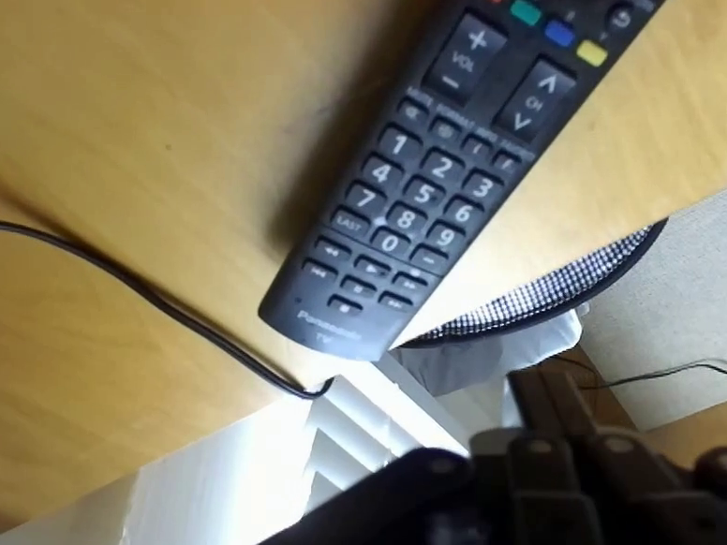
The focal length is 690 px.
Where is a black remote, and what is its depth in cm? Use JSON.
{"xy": [515, 59], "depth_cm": 18.2}
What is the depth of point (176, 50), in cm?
19.8
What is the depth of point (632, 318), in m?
1.33
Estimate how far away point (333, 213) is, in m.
0.21
